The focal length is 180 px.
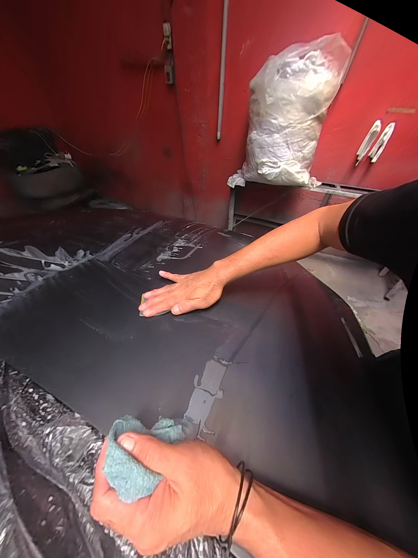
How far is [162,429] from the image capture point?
0.207m

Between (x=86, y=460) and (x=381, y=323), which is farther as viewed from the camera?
(x=381, y=323)

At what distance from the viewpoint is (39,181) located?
5.970 ft

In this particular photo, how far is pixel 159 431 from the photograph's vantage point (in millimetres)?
205

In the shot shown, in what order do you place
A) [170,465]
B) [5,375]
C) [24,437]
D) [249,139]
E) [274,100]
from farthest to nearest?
[249,139], [274,100], [5,375], [24,437], [170,465]

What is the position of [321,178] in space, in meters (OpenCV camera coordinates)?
(0.944, -0.844, 1.539)

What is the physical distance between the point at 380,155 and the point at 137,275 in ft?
6.204

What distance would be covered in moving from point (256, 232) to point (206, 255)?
1.441 m

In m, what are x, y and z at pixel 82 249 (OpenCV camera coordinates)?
(-0.391, -0.092, 0.566)

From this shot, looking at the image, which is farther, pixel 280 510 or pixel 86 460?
pixel 86 460

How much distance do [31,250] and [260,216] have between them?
5.816 ft

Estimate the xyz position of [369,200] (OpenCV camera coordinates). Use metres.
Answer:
(0.242, -0.119, 0.277)

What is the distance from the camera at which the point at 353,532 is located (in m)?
0.185

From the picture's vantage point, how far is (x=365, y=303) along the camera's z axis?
1.651 meters

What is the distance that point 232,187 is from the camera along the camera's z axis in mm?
1603

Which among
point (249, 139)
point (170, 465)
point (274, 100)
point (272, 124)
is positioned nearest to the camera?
point (170, 465)

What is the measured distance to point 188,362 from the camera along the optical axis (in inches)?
13.40

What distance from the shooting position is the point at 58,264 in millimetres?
505

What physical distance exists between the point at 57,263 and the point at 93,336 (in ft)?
0.971

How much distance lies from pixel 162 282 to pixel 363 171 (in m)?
1.848

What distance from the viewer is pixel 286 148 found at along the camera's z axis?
1183 millimetres

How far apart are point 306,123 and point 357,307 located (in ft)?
4.891
